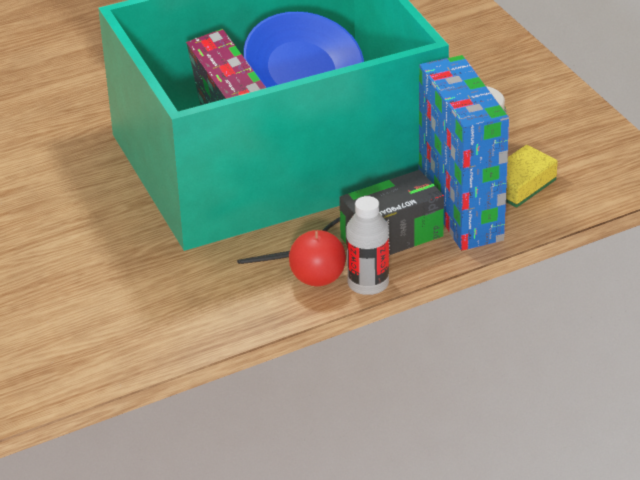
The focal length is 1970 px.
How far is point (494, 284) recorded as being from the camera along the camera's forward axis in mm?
3602

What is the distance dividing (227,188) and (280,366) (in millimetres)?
842

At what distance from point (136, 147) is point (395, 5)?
41.7cm

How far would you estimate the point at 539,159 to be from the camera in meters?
2.771

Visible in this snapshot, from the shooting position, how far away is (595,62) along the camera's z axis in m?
4.156

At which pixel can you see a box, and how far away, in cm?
[401,210], 263.2 cm

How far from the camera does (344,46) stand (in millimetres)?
2819

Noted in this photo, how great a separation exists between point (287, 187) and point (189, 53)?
0.259 meters

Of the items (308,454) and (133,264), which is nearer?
(133,264)

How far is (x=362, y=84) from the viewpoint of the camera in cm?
264.8

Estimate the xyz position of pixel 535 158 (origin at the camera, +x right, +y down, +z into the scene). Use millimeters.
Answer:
(303, -115, 2773)

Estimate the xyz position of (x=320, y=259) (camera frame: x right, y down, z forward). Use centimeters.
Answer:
(0.1, 2.5, 257.7)

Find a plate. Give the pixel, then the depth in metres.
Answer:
[298,47], 2.820 metres

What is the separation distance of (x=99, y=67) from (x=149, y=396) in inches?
28.95

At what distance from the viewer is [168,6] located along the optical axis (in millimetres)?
2799

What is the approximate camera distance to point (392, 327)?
351.8 centimetres

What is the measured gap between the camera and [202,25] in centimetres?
284.2

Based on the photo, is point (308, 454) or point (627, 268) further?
point (627, 268)

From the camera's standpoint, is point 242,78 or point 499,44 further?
point 499,44
